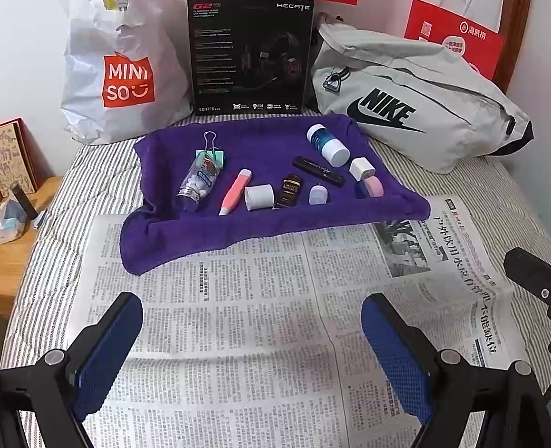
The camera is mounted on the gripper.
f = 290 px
From the spread newspaper located at (257, 342), how far is the purple towel located at (171, 238)? Answer in inches. Number only.
Answer:
5.8
Which is further off, the pale blue cap located at (319, 195) or the purple towel located at (171, 238)?
Answer:
pale blue cap
Say the depth of the pink pen-shaped tube located at (236, 192). Answer in inches. Number only.
Answer:
14.6
Give the depth of the white cylindrical cap located at (259, 197) relative to the camera. Answer in inches. Number only.
Answer:
13.9
What's the depth to the white cube located at (362, 169)? Answer in inches. Number only.
Answer:
15.8
please estimate depth for the small black-and-gold box located at (289, 190)
Answer in inches. Number only.
Answer:
15.0
Verify: the green binder clip located at (213, 154) has smaller depth from the camera than the spread newspaper located at (257, 342).
Answer:
nope
